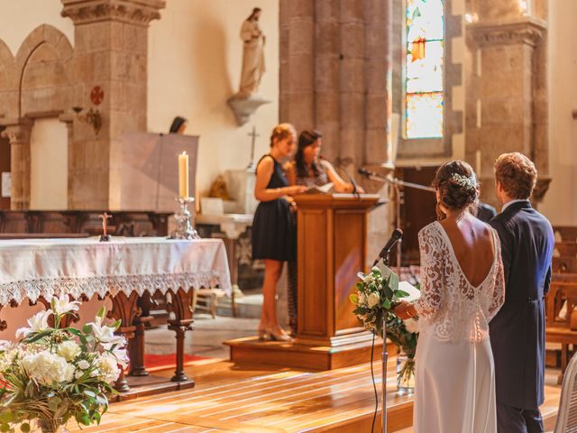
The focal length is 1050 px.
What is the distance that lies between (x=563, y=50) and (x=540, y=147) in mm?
1748

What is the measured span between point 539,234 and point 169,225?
9.50 metres

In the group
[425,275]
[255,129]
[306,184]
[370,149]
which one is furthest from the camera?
[255,129]

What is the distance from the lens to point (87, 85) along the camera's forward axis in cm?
1353

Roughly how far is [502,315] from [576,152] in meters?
11.2

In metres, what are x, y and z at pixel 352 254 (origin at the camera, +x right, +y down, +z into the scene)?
(0.46, 0.28, 7.66)

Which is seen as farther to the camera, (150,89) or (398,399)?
(150,89)

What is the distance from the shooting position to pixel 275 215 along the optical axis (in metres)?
7.80

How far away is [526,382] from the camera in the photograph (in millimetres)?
4848

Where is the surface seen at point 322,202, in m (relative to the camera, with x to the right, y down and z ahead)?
(0.24, -0.10, 7.49)

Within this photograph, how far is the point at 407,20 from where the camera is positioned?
704 inches

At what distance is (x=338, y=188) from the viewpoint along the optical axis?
8.02 metres

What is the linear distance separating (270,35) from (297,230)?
9017 millimetres

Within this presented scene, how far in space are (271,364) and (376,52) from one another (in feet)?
12.1

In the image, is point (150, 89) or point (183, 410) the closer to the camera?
point (183, 410)

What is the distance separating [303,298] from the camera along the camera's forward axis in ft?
25.1

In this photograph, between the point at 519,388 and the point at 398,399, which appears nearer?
the point at 519,388

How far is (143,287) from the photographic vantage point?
6230 millimetres

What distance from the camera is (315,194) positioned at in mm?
7508

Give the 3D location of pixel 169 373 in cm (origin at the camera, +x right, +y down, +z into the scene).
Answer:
(-81, 106, 711)

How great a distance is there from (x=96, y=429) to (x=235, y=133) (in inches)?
417

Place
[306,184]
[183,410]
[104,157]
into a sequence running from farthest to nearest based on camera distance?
[104,157] → [306,184] → [183,410]

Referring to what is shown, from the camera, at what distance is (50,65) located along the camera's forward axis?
1419cm
